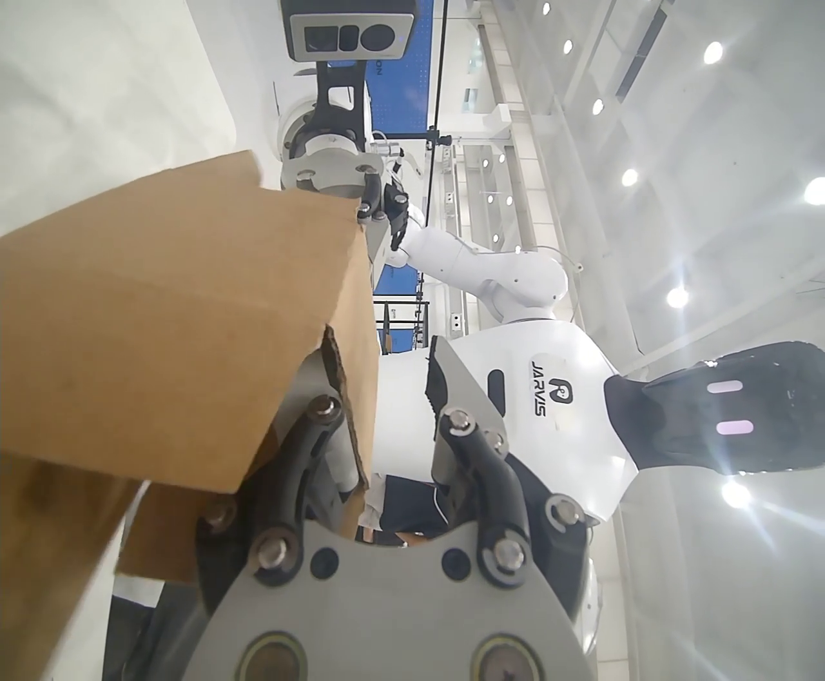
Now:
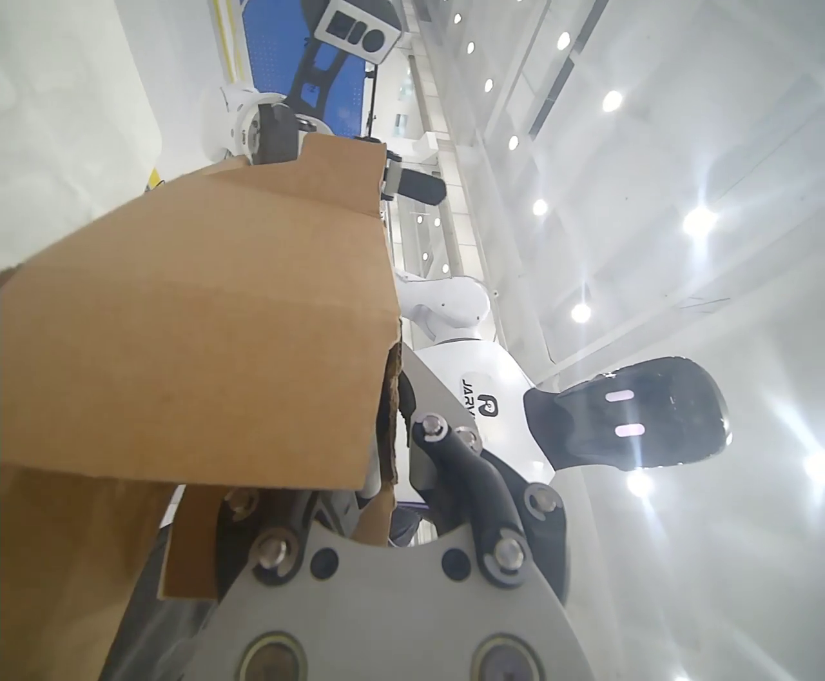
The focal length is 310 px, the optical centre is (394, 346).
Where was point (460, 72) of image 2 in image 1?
[535, 36]
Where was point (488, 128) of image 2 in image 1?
[568, 93]
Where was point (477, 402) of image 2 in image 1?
[548, 387]
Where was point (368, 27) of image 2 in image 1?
moved
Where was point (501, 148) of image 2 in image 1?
[584, 113]
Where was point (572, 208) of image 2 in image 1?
[669, 176]
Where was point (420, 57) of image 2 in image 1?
[490, 25]
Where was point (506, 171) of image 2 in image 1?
[590, 139]
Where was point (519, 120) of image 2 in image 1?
[604, 81]
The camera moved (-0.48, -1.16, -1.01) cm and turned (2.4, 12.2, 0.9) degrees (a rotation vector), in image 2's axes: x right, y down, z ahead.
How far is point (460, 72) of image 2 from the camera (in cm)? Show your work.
Same point in image 1: (535, 36)
Lens distortion: too large to triangulate
Estimated depth ≈ 596.3 cm
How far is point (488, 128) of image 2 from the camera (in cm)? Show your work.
Same point in image 1: (568, 93)
Lens distortion: too large to triangulate
Estimated depth ≈ 540.1 cm
